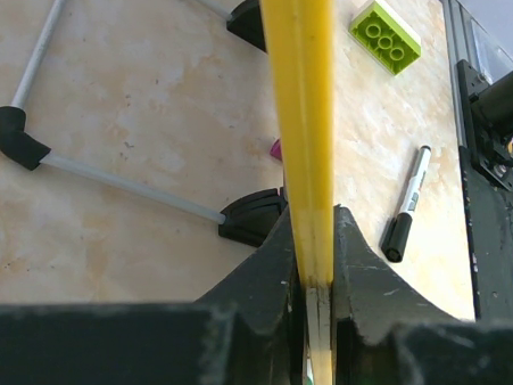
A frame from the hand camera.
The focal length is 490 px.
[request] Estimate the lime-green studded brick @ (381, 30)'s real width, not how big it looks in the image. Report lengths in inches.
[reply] 1.6 in
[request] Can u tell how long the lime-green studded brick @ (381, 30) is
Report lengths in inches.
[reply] 2.7 in
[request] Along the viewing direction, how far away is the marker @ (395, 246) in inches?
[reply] 12.4 in
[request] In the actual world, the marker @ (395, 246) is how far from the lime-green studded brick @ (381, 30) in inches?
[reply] 9.0 in
